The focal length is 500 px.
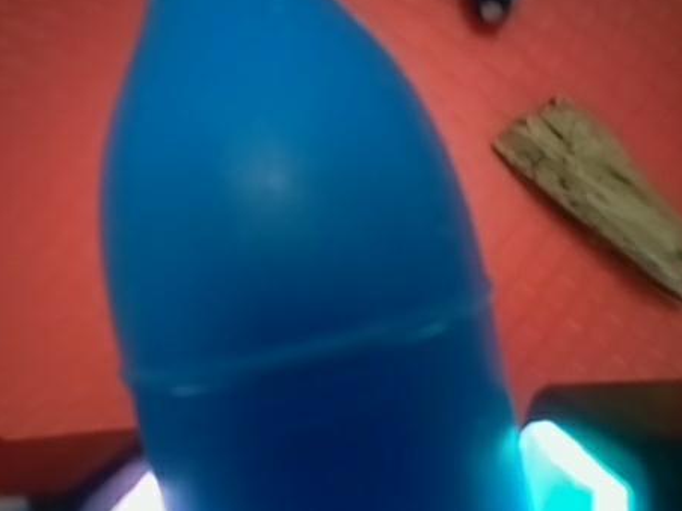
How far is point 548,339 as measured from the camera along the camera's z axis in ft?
0.441

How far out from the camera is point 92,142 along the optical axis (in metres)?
0.136

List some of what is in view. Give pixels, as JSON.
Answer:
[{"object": "bottle", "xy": [284, 264]}]

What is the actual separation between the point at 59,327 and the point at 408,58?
121 mm

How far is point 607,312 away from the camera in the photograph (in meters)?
0.135

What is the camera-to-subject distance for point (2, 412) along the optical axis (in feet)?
0.444

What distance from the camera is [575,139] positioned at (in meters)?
0.126

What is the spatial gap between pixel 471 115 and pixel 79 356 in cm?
12.6

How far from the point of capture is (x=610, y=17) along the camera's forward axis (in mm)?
136

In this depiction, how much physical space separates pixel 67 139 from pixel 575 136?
13.5 cm

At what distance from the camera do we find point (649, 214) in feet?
0.407

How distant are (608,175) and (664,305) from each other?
0.043 metres

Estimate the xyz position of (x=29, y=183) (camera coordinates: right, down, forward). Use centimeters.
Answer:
(-8.6, -2.0, 13.6)

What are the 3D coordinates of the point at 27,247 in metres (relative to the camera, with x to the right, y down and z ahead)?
(-0.086, -0.002, 0.136)

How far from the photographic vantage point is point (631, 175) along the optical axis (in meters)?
0.124
